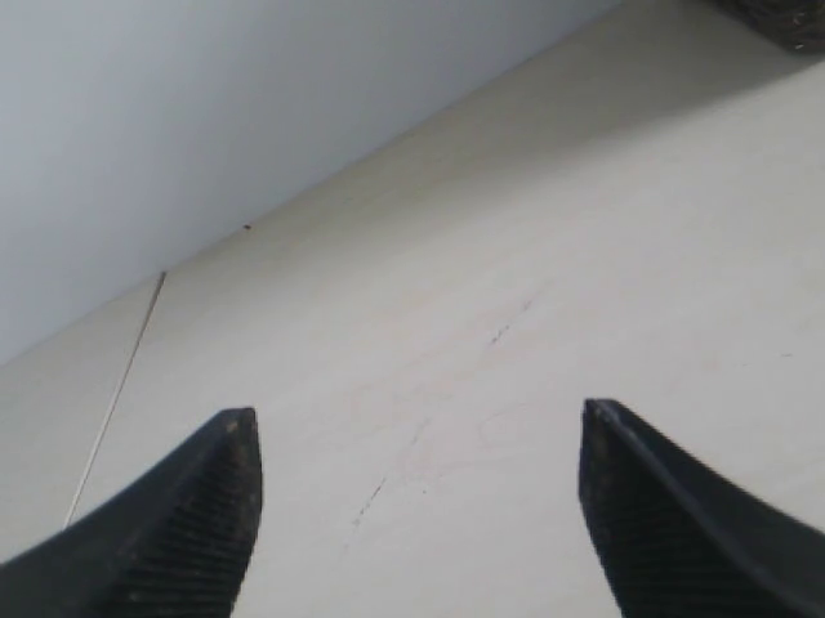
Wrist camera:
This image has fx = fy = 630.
In this wrist-cam shot, is the basket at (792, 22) on the left or the right side of the fingers?
1) right
2) left

1

What distance along the pointing axis separates the jaws from the basket?
1) 115 millimeters
2) 346 millimeters
3) 67 millimeters
4) 200 millimeters

2

